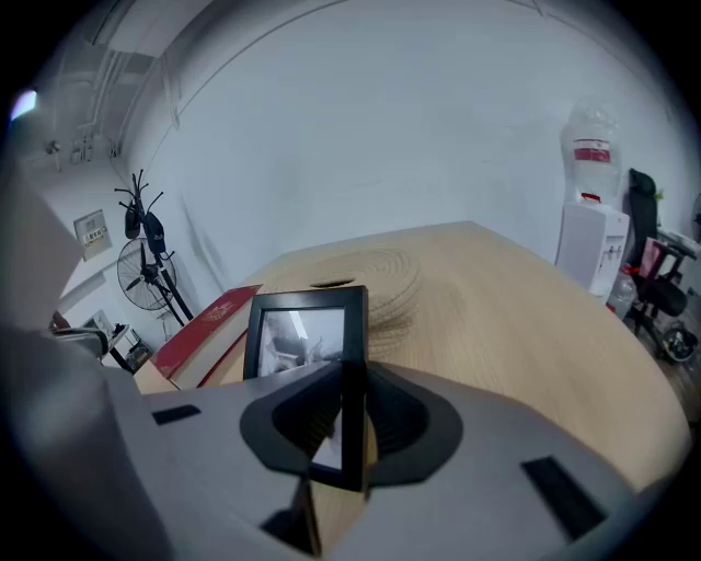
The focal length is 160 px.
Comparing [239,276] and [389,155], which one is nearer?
[389,155]

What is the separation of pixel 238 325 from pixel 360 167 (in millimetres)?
746

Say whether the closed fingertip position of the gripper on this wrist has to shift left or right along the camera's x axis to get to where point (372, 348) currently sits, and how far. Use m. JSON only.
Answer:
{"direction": "right", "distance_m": 0.028}

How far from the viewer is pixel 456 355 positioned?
6.16 inches

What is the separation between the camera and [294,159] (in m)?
0.676

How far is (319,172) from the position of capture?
69.1 cm

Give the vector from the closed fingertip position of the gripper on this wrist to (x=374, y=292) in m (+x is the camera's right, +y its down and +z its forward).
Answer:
(0.026, -0.043, 0.045)

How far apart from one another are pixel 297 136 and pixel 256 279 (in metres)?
0.696

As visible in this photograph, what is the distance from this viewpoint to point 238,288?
39.4 centimetres

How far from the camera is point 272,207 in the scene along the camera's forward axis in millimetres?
821

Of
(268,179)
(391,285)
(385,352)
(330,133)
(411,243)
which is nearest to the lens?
(391,285)

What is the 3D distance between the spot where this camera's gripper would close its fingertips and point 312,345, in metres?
0.030

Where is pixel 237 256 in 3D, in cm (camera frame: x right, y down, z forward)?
(-84.0, -17.6, 104.4)

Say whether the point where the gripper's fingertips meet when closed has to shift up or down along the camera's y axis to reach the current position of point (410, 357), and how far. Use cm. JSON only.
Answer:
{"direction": "down", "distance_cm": 3.4}

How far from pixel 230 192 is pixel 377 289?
3.832 ft

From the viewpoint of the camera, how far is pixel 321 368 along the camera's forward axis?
9.4 centimetres

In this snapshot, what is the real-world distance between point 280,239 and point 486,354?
1008 millimetres

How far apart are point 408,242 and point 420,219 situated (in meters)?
0.257

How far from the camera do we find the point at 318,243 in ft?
2.884

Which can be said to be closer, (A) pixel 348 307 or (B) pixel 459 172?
(A) pixel 348 307

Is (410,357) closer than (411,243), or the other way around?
(410,357)

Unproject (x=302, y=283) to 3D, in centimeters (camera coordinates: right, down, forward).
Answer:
(-7.1, 0.3, 22.5)

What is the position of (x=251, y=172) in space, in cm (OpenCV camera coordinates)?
(-56.8, -60.6, 73.6)

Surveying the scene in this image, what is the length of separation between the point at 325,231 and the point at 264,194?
0.416 meters

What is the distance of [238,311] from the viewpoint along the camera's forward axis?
28.4cm

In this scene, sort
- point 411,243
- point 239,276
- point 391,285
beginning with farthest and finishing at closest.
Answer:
point 239,276, point 411,243, point 391,285

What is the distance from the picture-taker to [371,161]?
62.7cm
